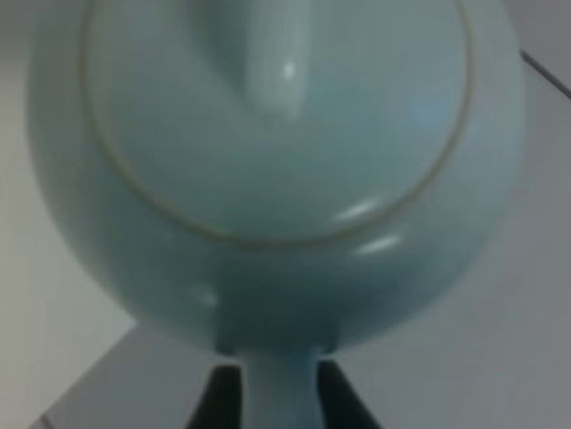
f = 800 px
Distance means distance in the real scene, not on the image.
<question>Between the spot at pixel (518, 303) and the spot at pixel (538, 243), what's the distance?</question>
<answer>Roughly 4cm.</answer>
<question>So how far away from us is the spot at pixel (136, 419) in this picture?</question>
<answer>Roughly 52cm.</answer>
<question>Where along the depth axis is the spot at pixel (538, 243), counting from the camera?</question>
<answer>Roughly 50cm.</answer>
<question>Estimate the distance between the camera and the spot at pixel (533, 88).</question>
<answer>Roughly 51cm.</answer>
